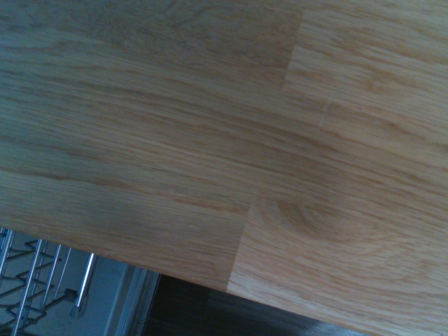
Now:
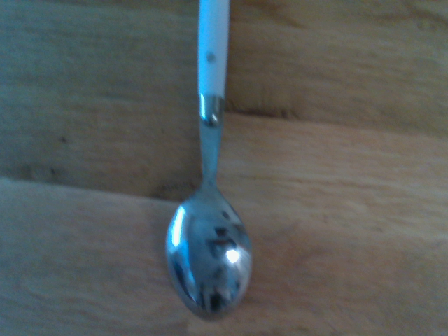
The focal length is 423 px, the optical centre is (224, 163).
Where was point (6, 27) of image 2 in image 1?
out of view
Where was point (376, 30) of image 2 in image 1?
out of view
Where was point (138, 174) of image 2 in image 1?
out of view
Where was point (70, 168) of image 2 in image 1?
out of view
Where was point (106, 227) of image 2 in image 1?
out of view
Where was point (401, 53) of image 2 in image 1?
out of view
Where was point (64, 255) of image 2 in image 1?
out of view
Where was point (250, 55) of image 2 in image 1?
out of view
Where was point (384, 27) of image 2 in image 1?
out of view
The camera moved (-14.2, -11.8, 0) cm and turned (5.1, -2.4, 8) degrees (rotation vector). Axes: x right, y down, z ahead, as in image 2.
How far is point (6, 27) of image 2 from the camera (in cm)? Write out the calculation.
In image 1: out of view, so can't triangulate
Depth ≈ 26.3 cm
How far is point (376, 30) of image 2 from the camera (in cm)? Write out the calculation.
In image 1: out of view, so can't triangulate
Depth ≈ 24.2 cm
